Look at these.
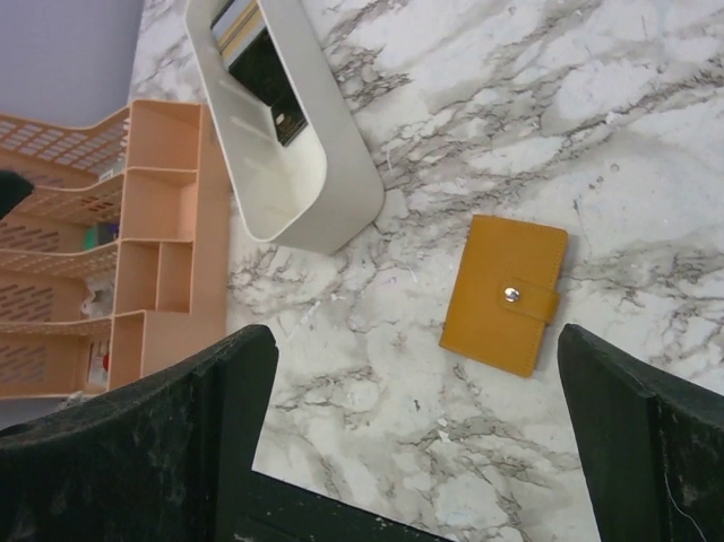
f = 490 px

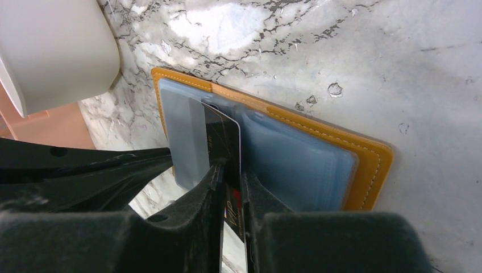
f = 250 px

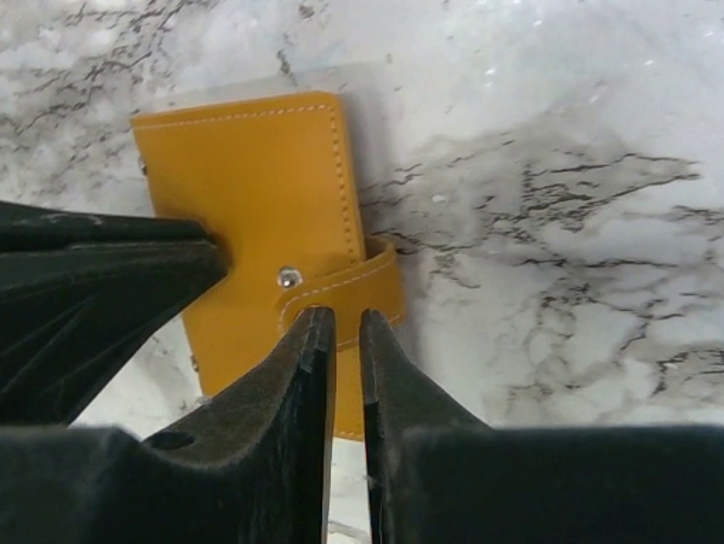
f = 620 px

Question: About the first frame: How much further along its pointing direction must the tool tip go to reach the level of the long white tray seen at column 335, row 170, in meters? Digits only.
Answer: 0.221

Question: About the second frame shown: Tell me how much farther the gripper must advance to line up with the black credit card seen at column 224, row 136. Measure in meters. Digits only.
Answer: 0.009

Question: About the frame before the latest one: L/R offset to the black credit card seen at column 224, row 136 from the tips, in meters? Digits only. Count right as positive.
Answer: -0.005

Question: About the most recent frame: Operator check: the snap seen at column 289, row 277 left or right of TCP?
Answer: left

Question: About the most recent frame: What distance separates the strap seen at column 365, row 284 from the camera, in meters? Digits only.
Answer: 0.167

